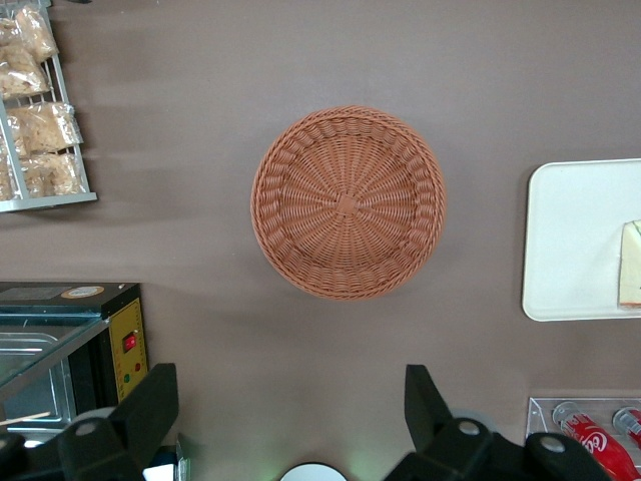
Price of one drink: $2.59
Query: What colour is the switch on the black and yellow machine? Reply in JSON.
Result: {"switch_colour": "red"}
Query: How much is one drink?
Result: It costs $2.59.
Query: Range to pixel (125,337)?
Result: 62.4 centimetres.
Query: Is pixel (350,449) at less than 39 centimetres from the camera? (Y/N)
Result: N.
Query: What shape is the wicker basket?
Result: The wicker basket is round.
Query: please estimate depth for the tray near (571,241)
Result: 63.4 centimetres.
Query: which of pixel (126,111) and pixel (351,455) does the camera see from farther away
Result: Pixel (351,455).
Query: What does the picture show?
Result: A robot's view looks down on a grey-brown table with a wicker basket, a white tray holding a wedge of food, bagged food on a rack, red drinks bottles in a clear container and a black and yellow machine.
